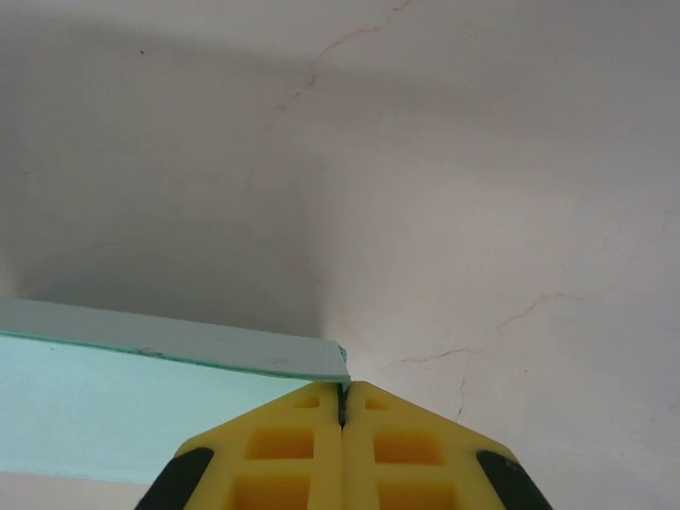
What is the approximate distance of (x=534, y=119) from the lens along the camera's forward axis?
8.21 inches

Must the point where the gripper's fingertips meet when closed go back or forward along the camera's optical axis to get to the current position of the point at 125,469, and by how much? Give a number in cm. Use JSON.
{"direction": "forward", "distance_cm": 2.6}

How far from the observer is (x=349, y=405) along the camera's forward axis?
7.9 cm

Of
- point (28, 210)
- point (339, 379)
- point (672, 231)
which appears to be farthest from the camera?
point (672, 231)

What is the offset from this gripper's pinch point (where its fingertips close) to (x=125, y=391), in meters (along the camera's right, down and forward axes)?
(-0.061, 0.005, 0.022)

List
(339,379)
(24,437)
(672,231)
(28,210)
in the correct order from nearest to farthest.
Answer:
1. (339,379)
2. (24,437)
3. (28,210)
4. (672,231)

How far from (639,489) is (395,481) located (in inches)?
10.60

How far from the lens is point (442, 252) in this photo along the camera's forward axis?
0.215 m

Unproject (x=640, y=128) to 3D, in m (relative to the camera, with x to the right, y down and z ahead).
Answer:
(0.155, -0.065, 0.212)

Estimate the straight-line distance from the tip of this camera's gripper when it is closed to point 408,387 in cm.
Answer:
14.1

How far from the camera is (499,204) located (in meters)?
0.213

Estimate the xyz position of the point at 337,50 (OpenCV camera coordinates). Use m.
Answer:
(0.000, -0.098, 0.199)

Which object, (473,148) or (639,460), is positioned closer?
(473,148)

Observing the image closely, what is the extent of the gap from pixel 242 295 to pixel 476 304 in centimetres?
12.2

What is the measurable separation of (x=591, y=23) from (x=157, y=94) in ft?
0.701

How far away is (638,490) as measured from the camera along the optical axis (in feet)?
0.791

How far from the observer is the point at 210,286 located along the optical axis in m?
0.211

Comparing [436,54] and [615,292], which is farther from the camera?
[615,292]

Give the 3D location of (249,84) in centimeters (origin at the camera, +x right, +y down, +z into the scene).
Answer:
(-4.2, -8.1, 19.9)

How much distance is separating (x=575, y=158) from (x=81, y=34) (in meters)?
0.247

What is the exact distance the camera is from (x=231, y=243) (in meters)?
0.208

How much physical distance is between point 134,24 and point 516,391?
10.55 inches

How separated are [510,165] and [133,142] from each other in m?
0.186

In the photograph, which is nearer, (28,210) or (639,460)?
(28,210)

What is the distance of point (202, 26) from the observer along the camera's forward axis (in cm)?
19.4

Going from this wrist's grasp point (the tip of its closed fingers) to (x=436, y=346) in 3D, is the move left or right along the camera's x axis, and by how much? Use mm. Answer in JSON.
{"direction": "right", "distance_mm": 51}

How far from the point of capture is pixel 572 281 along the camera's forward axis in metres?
0.222
